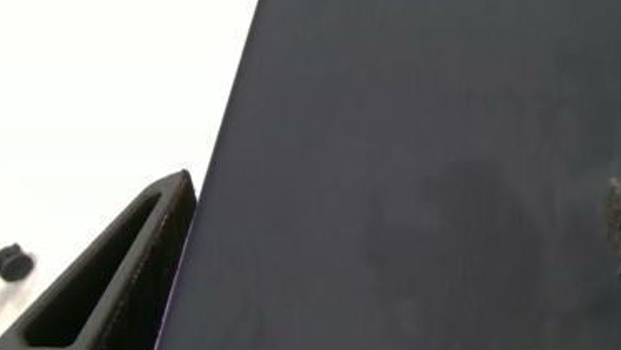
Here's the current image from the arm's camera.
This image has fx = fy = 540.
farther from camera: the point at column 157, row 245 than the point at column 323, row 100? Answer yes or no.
no
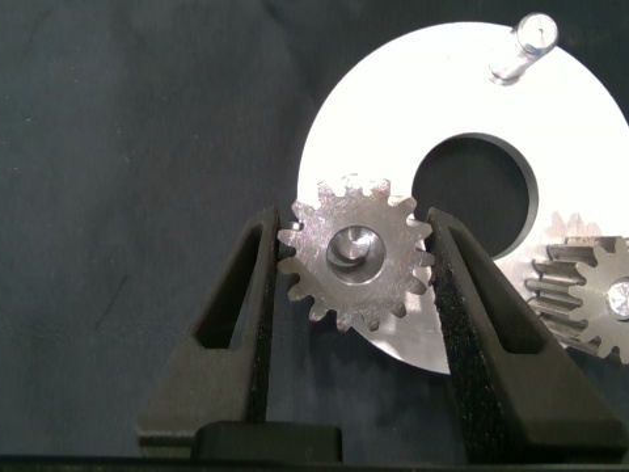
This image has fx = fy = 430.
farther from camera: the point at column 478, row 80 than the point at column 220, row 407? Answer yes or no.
yes
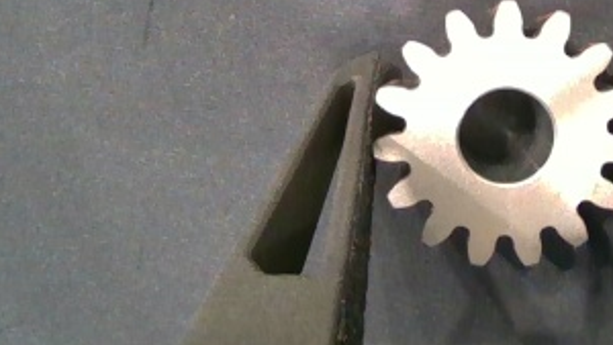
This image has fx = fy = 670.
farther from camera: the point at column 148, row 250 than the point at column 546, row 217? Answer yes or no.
yes
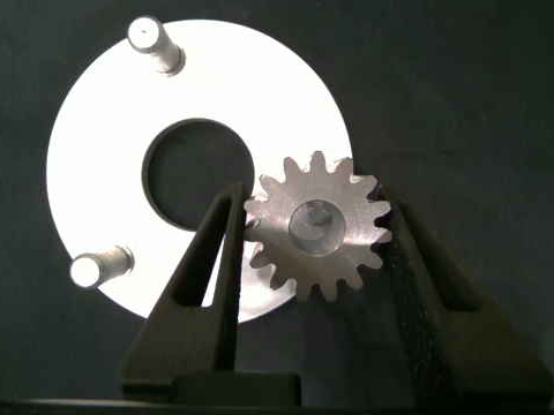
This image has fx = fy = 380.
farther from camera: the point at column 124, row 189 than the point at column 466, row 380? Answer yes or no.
yes
